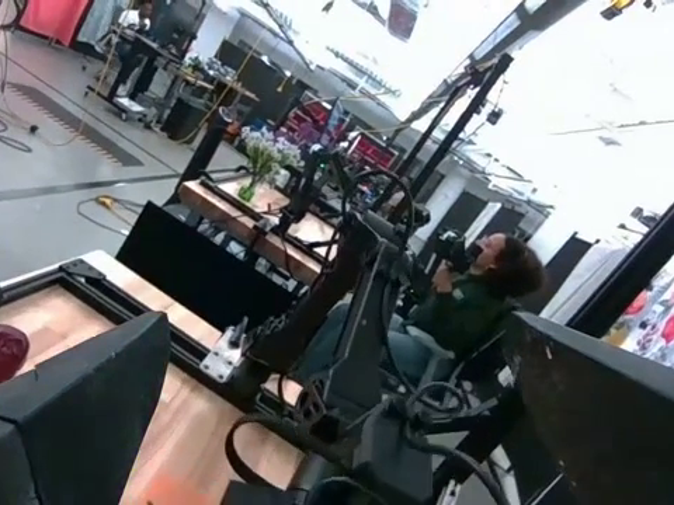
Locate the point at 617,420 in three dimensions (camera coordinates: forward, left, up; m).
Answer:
(0.078, -0.046, -0.028)

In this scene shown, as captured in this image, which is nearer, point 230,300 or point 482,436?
point 482,436

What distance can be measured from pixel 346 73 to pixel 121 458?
519.1 centimetres

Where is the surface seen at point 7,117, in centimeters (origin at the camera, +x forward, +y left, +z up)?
(346.0, 267.0, 110.1)

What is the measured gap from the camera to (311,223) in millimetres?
2270

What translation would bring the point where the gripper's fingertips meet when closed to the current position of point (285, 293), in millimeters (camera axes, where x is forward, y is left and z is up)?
(1593, 197, -136)

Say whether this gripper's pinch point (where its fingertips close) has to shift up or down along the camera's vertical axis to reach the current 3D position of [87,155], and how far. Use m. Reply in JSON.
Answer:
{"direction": "up", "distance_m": 0.876}

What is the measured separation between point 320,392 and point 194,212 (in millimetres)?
1545

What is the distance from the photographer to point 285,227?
1.84 meters

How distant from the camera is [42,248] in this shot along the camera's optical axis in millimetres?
2281

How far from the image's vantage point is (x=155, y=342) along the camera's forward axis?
94mm

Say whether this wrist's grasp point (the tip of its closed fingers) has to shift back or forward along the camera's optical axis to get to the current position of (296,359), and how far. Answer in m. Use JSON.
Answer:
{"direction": "forward", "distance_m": 0.600}

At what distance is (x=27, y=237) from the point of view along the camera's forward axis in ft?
7.49

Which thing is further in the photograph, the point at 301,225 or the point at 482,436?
the point at 301,225

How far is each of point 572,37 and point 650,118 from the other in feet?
3.86

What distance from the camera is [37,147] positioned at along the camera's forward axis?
3.30 m

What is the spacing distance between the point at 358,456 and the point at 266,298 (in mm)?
1413

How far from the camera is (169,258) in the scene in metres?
1.76

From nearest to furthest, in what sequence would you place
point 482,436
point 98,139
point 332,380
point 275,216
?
point 332,380 → point 482,436 → point 275,216 → point 98,139

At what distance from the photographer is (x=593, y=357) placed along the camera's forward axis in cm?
8.4

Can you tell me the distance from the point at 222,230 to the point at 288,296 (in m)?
0.38

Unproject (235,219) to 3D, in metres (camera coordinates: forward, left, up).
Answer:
(1.757, 0.401, 0.129)

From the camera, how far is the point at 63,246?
7.958 feet

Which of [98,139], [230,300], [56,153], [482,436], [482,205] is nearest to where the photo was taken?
[482,436]

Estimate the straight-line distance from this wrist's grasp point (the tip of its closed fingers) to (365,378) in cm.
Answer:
35.0

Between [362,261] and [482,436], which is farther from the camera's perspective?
[482,436]

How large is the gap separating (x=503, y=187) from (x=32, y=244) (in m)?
4.21
